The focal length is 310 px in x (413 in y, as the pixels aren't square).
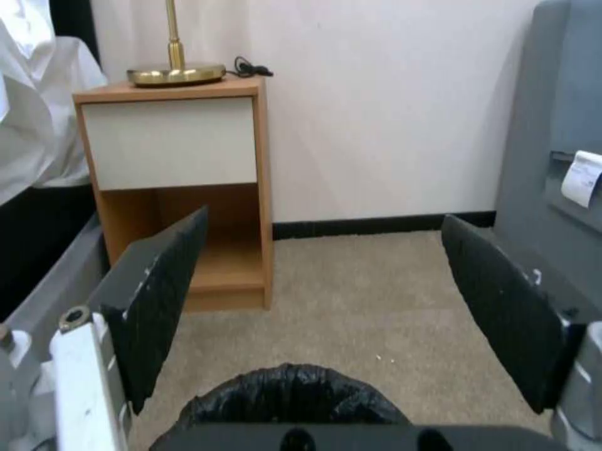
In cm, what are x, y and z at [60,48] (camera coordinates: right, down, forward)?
(-58.8, -32.5, 73.9)

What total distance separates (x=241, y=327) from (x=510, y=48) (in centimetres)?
105.3

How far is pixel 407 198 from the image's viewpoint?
110.3 cm

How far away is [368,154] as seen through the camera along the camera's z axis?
1.051 m

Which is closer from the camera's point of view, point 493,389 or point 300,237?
point 493,389

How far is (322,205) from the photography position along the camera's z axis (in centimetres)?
109.4

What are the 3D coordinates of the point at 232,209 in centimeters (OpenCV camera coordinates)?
(-23.2, -4.1, 104.9)

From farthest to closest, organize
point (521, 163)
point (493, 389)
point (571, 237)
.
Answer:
point (521, 163), point (571, 237), point (493, 389)

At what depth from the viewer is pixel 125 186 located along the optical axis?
700 mm

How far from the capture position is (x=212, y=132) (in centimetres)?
67.3

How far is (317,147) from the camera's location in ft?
3.404

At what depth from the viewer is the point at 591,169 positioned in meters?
0.707

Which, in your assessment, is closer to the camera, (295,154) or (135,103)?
(135,103)

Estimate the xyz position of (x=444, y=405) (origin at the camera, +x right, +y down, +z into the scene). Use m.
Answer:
(0.286, 0.269, 0.603)

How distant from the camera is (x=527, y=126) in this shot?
95.3 cm

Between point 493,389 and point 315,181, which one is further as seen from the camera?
point 315,181

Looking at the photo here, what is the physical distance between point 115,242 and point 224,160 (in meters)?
0.331

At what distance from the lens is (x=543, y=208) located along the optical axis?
2.859 feet

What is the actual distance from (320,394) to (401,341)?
1.598ft

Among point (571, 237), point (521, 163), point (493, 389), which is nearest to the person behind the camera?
point (493, 389)

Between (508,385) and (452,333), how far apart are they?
0.141 meters

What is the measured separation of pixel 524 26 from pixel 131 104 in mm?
1143

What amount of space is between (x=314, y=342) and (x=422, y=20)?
0.796m
